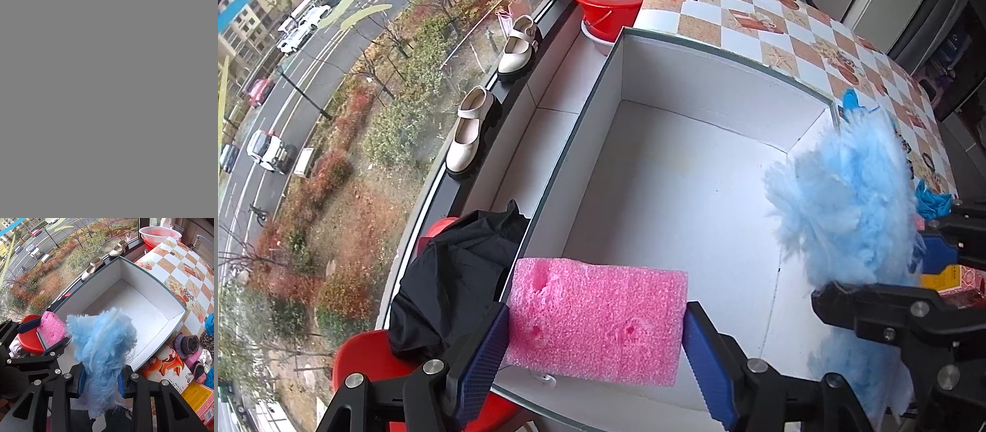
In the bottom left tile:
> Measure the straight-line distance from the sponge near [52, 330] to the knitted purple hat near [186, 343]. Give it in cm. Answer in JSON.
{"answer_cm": 28.4}
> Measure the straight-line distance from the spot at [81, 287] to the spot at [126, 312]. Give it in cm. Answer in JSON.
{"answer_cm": 14.0}
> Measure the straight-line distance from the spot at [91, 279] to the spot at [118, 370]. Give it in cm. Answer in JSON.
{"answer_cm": 20.1}
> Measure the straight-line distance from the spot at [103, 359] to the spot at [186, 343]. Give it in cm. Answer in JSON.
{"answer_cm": 21.5}
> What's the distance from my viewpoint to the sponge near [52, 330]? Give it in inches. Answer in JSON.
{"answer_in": 6.1}
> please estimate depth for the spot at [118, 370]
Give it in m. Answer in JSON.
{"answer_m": 0.087}
